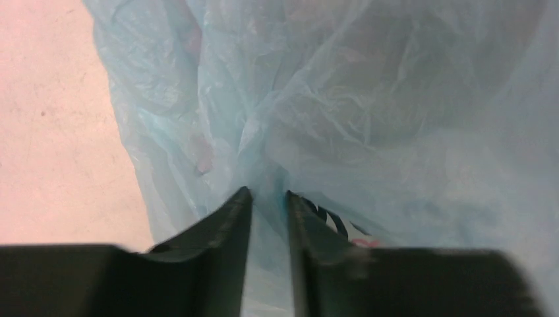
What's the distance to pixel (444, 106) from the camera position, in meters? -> roughly 0.18 meters
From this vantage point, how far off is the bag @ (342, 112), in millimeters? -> roughly 184 millimeters
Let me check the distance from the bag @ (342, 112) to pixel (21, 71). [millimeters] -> roughly 240 millimeters
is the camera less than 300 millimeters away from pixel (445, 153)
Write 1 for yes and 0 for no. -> 1
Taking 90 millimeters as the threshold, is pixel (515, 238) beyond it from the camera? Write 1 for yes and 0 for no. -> 1
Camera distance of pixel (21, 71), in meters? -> roughly 0.21 meters
